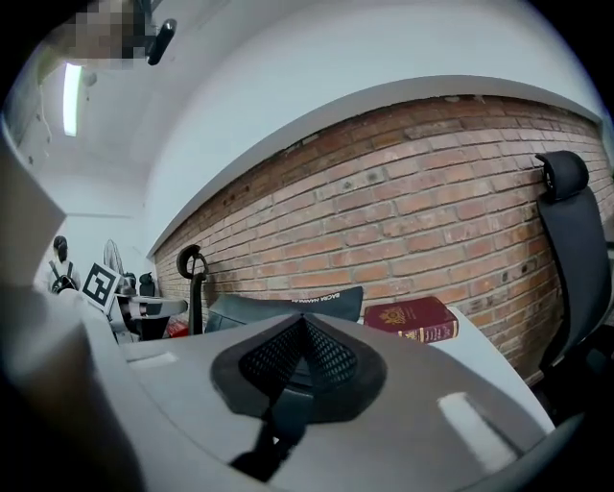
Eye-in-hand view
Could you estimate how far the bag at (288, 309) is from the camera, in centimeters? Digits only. 20
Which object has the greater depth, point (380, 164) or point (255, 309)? point (380, 164)
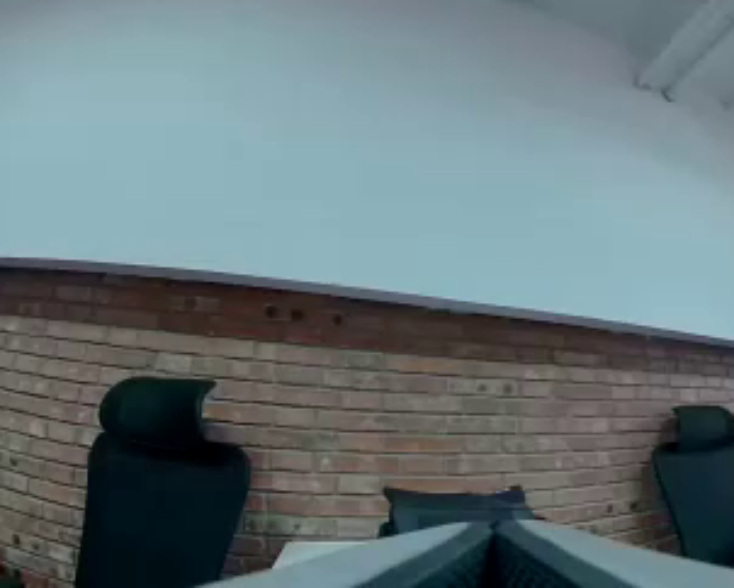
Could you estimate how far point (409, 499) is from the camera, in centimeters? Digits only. 65
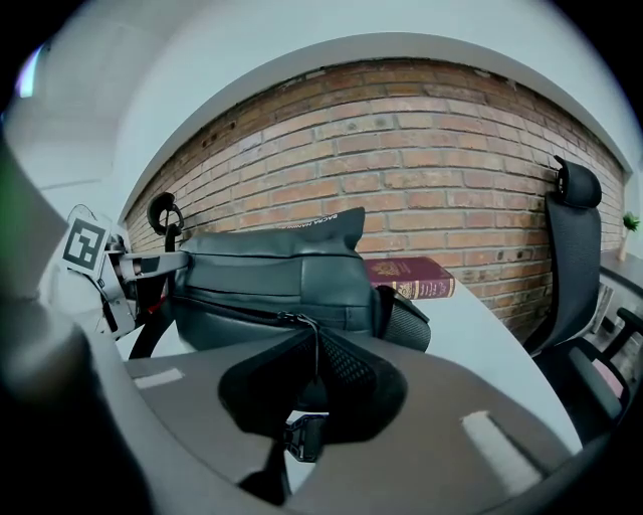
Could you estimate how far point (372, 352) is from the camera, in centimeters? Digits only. 7
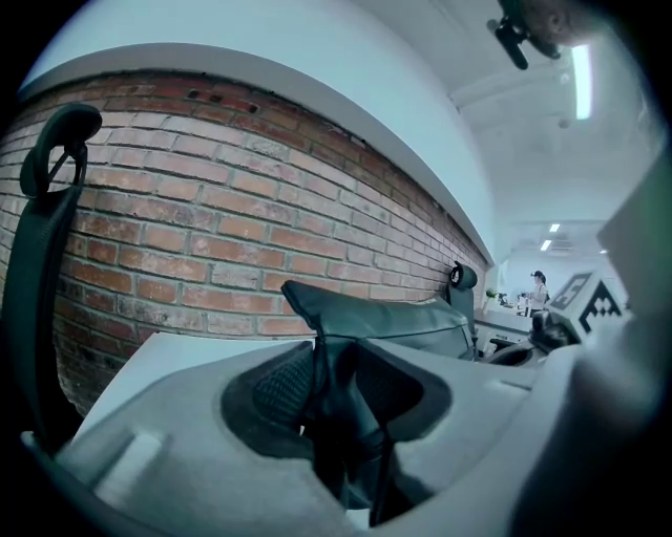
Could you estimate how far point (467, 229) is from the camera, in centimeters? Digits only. 96
